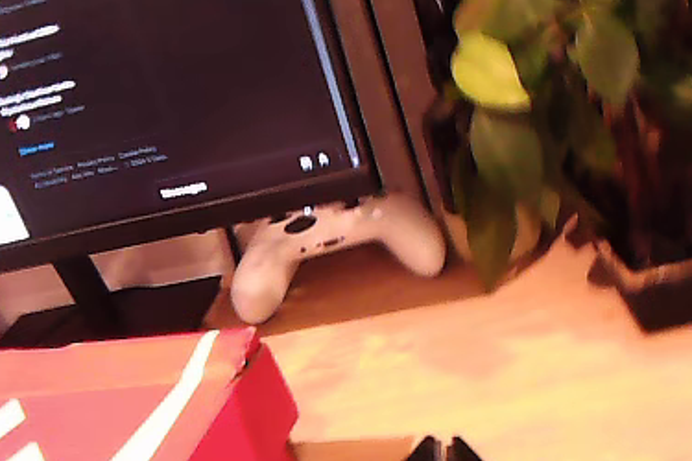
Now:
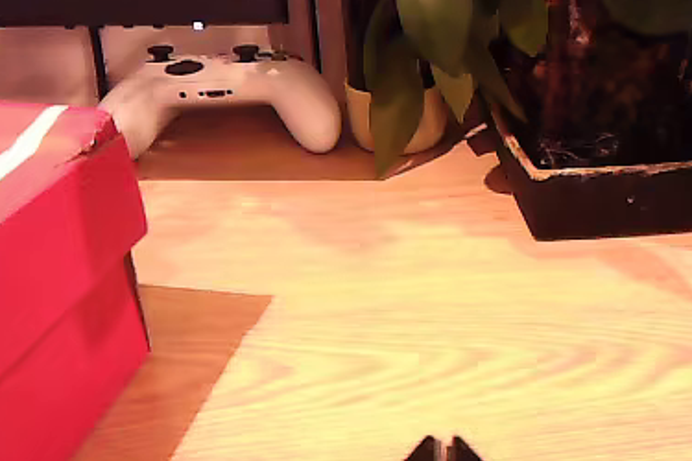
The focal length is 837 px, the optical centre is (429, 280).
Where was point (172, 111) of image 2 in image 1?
[296, 263]
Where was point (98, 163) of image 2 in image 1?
[251, 378]
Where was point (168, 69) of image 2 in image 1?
[287, 228]
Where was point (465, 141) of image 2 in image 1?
[563, 236]
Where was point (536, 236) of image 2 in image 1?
[644, 331]
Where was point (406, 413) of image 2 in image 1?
out of view
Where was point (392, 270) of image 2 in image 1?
[515, 391]
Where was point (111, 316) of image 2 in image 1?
out of view
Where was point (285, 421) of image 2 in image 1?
out of view
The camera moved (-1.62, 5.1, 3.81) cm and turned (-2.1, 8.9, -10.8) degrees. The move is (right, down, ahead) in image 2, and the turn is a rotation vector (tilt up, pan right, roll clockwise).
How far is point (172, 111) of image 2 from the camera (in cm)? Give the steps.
In image 1: (296, 263)
Lens distortion: small
Corrected for the turn = (296, 263) rotated by (2.1, -8.9, 10.8) degrees = (167, 193)
Shift in y = 193 - 111 = 82 px
Pixels from centre = 193 - 280 = -87 px
Depth = (focal length · move down - pixels from centre · move ahead) / shift = (837 · 5.1 - (-87) · 3.81) / 82 = (4268.7 - (-331.47)) / 82 = 4600.17 / 82 = 56.1 cm
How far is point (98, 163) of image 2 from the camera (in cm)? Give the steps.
In image 1: (251, 378)
Lens distortion: small
Corrected for the turn = (251, 378) rotated by (2.1, -8.9, 10.8) degrees = (97, 302)
Shift in y = 302 - 163 = 139 px
Pixels from centre = 302 - 280 = 22 px
Depth = (focal length · move down - pixels from centre · move ahead) / shift = (837 · 5.1 - 22 · 3.81) / 139 = (4268.7 - 83.82) / 139 = 4184.88 / 139 = 30.1 cm
